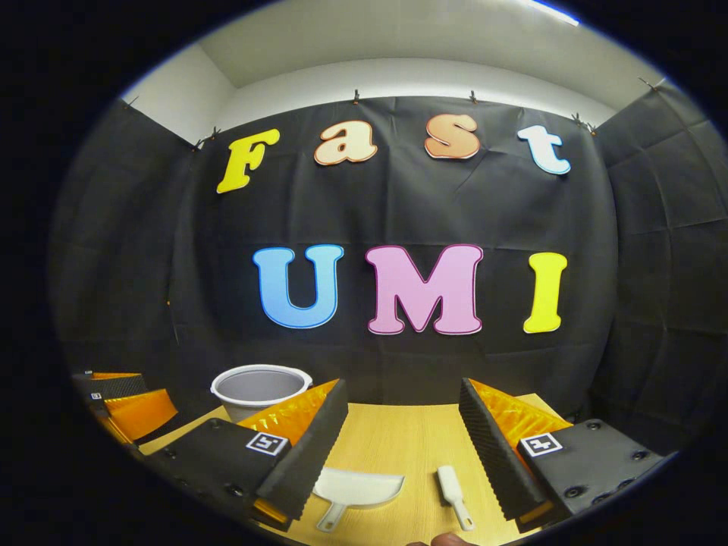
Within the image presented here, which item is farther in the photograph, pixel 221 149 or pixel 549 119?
pixel 221 149

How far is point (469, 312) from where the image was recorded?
1.829 feet

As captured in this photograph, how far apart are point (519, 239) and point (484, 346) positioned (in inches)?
13.52

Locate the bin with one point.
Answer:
(260,389)

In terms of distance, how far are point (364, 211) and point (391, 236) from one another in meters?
0.101

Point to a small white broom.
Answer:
(452, 489)

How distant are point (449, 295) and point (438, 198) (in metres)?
0.277

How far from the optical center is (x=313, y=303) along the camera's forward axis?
632 millimetres

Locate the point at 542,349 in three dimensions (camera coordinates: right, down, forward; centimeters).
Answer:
(52.0, 25.9, 54.1)

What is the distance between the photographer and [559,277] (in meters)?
0.516

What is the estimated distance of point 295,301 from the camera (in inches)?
25.22

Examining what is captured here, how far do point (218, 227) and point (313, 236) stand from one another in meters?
0.358

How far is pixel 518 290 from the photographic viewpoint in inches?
21.35

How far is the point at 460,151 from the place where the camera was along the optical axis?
1.774ft

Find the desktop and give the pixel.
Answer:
(400, 440)

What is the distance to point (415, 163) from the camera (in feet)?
1.840

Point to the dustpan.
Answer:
[353, 491]

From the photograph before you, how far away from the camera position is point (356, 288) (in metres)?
0.607

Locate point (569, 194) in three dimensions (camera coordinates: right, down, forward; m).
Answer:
(0.602, -0.282, 0.497)
